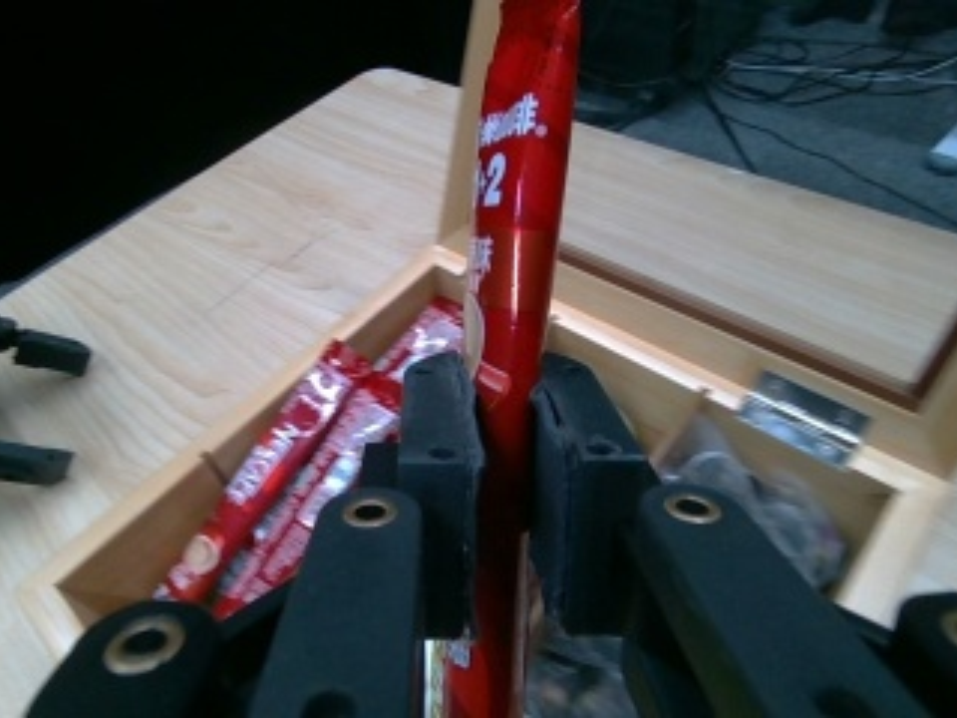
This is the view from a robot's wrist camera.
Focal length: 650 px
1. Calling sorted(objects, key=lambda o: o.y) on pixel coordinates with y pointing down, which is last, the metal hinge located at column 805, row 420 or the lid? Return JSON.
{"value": "the metal hinge"}
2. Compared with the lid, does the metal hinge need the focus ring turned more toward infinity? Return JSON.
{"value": "no"}
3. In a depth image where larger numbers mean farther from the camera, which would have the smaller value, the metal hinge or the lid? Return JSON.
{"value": "the metal hinge"}
